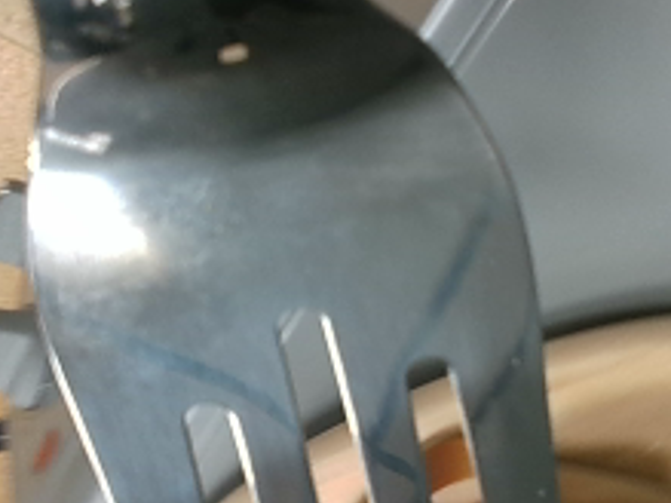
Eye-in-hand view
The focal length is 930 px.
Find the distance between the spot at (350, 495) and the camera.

226 mm.

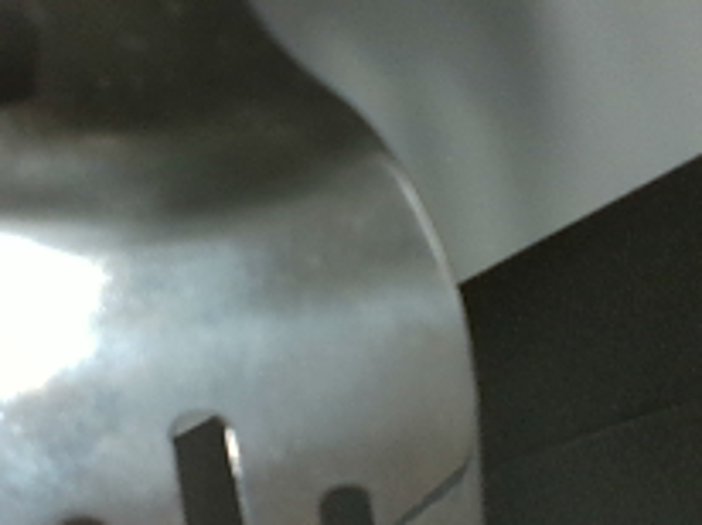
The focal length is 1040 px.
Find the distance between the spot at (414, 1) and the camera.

108 mm.

